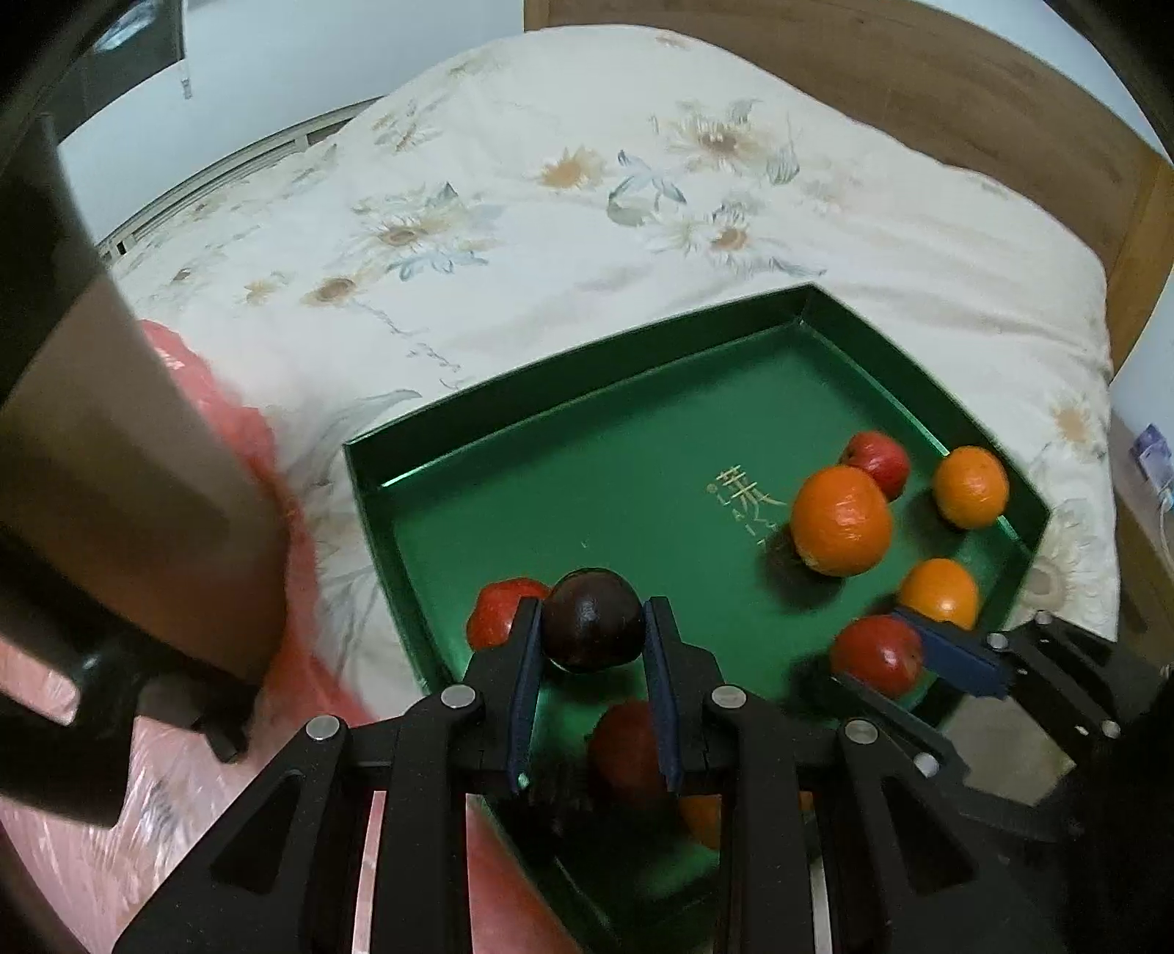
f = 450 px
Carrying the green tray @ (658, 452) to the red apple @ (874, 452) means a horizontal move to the right in the frame.
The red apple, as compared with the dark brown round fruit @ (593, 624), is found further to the right in the image.
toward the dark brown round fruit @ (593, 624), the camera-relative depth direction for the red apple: closer
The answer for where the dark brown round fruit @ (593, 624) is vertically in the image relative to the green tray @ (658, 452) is down.
